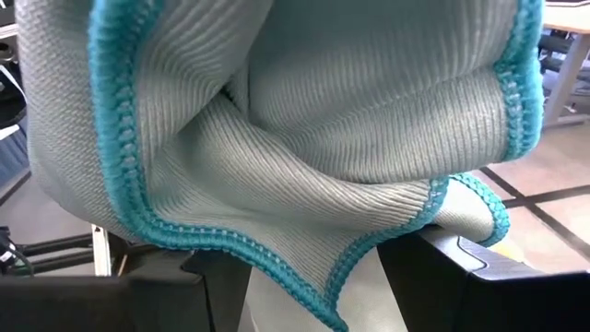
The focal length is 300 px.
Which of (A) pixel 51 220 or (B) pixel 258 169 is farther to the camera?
(A) pixel 51 220

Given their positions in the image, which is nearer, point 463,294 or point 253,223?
point 463,294

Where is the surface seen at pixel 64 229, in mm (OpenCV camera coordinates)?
(-1587, 453, 2050)

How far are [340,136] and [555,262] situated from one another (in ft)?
6.471

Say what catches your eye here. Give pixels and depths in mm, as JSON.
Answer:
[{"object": "towel", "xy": [304, 286], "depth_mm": 83}]

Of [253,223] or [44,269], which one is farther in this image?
[44,269]

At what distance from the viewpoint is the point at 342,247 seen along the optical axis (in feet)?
0.267

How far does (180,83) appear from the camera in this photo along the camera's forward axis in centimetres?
6.2

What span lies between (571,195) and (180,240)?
2516 millimetres

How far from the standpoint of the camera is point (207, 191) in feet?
0.265

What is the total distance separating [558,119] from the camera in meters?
2.535

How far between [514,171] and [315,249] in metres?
2.566

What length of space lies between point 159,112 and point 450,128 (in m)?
0.063

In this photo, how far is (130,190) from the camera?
0.070m

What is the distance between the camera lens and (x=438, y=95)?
0.065m

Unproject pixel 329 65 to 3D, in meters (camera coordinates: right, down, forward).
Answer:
(0.008, -0.021, 0.065)

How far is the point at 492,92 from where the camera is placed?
0.208ft

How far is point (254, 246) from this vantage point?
0.264 ft
